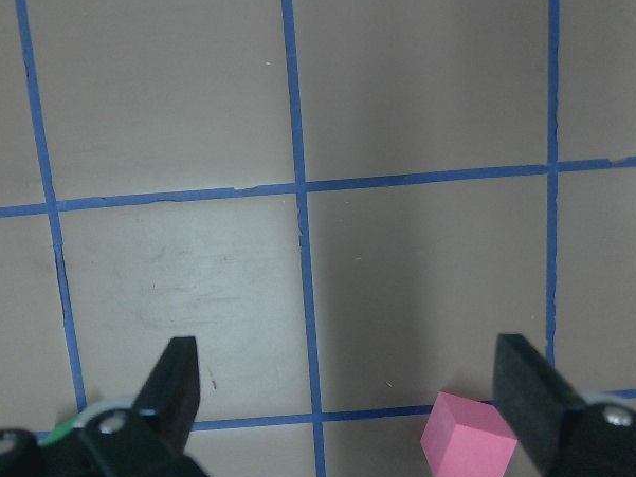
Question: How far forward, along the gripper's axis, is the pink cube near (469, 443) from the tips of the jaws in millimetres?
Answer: ~251 mm

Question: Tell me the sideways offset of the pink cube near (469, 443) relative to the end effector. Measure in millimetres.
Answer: right: 126 mm

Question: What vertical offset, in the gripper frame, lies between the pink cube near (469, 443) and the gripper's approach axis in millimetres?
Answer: down: 214 mm

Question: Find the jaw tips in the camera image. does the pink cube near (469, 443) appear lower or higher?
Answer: lower

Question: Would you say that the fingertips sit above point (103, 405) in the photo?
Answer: yes

